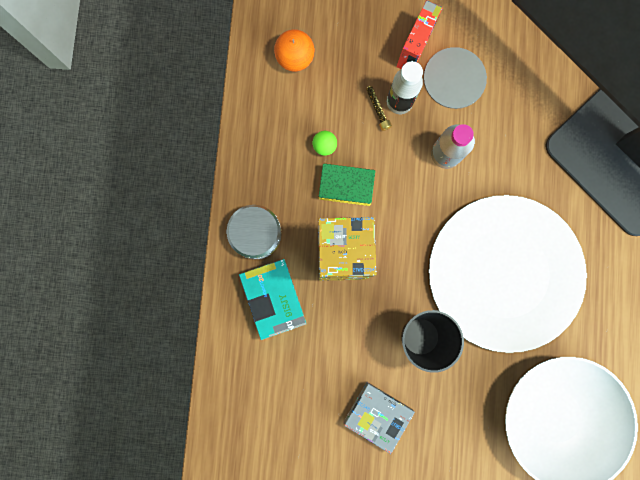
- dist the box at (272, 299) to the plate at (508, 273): 15.0 in
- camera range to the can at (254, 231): 36.3 in
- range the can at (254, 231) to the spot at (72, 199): 48.3 in
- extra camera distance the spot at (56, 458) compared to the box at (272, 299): 36.3 in
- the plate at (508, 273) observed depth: 37.3 in
